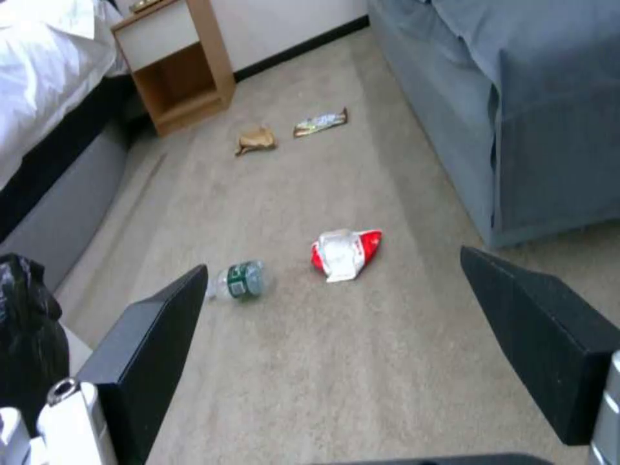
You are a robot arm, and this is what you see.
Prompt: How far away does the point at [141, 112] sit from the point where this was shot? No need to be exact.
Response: 2.0 metres or so.

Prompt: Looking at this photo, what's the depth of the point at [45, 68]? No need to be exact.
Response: Estimated at 1.1 metres.

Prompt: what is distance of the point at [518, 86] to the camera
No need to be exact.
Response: 0.4 metres or so.

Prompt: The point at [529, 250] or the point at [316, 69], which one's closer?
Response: The point at [529, 250] is closer.

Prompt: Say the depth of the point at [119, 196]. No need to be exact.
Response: About 1.4 metres from the camera.

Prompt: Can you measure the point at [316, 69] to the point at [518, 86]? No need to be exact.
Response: About 1.3 metres apart.

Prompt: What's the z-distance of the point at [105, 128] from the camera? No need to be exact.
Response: Estimated at 1.5 metres.

